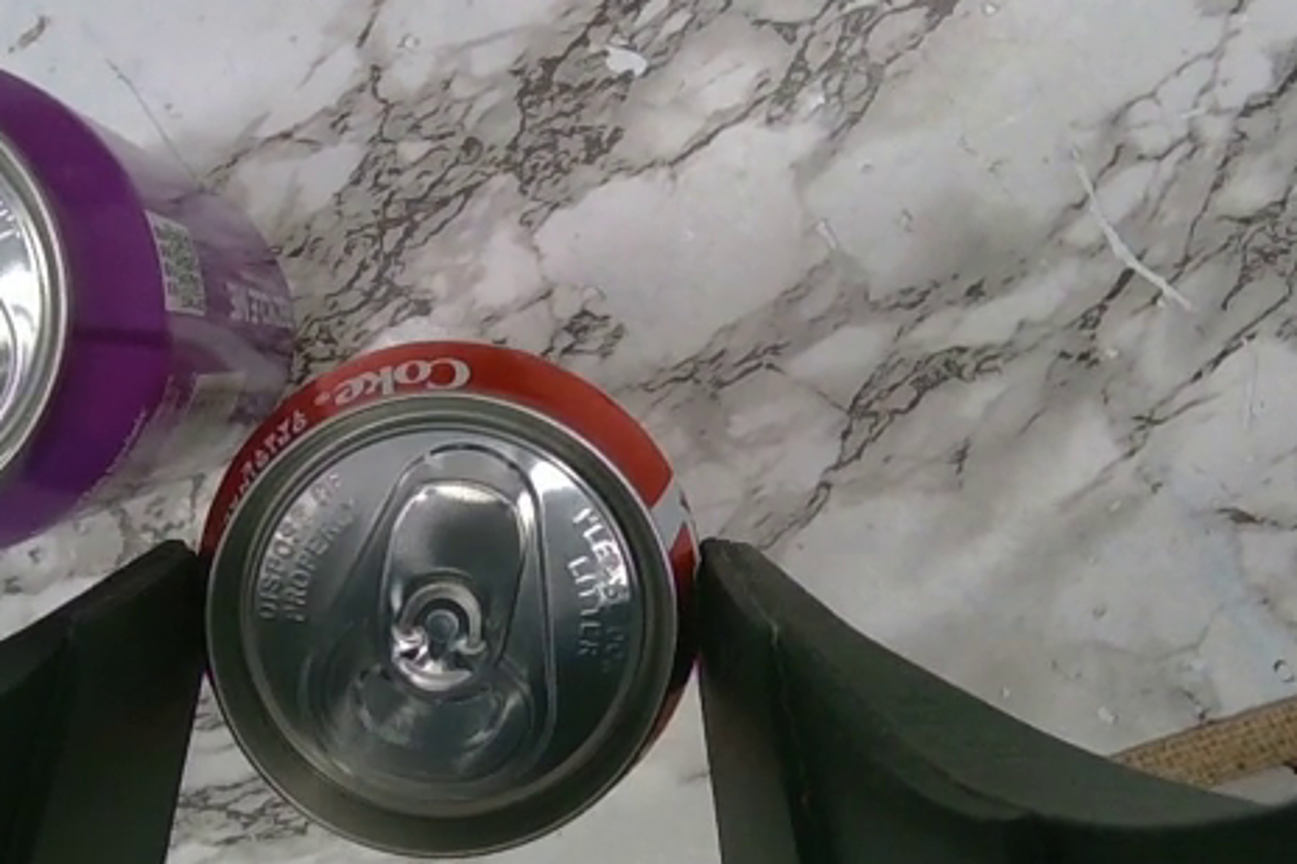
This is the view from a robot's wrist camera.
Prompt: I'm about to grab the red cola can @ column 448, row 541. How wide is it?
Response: 5.6 centimeters

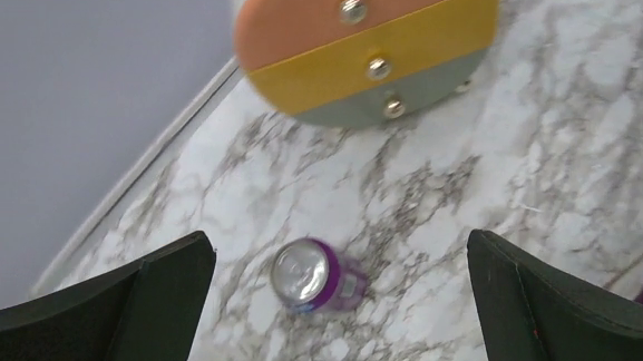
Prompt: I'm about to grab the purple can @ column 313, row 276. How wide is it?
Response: 5.7 centimeters

